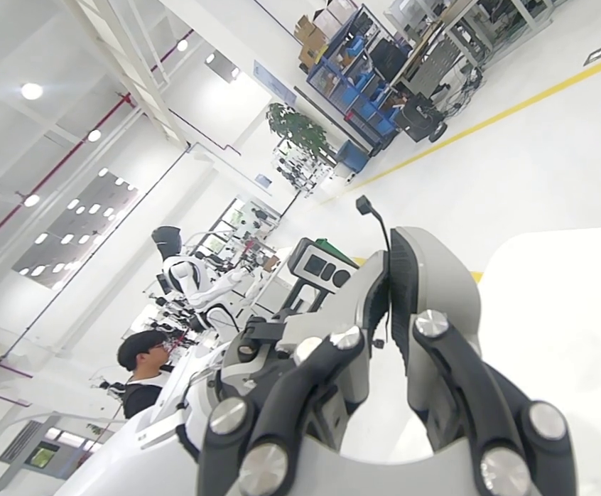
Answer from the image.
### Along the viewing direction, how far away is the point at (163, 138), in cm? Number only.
703.8

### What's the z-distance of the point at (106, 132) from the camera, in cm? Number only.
693.0

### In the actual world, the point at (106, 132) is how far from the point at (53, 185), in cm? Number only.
124.4

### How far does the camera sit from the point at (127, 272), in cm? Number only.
672.4

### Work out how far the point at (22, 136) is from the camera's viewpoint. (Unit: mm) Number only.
5877

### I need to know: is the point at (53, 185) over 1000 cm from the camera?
no

